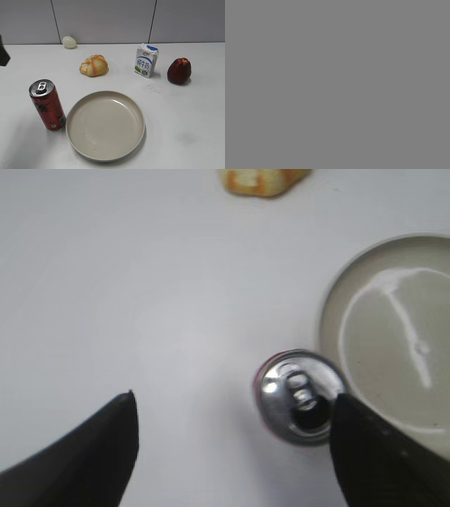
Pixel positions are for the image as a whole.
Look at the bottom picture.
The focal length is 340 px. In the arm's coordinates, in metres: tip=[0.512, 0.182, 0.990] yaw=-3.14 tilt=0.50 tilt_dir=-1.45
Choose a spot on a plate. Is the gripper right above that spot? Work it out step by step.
Plate: at (394, 345)
Where the gripper would land: (241, 387)
Error right in the image ≈ 0.140 m
Error up in the image ≈ 0.041 m
Image right, in the arm's axes = (cos(yaw), sin(yaw)) = (cos(-3.14), sin(-3.14)) = (-1.000, -0.002)
Image up, in the arm's axes = (-sin(yaw), cos(yaw)) = (0.002, -1.000)
Move = error right × image right + error up × image up = 0.140 × (-1.000, -0.002) + 0.041 × (0.002, -1.000) = (-0.140, -0.041) m
New position = tip + move = (0.512, 0.182) + (-0.140, -0.041) = (0.372, 0.141) m
Distance to move = √((-0.140)² + (-0.041)²) = 0.146 m
Lined up (within 0.02 m)? 0.146 ≥ 0.02, so no
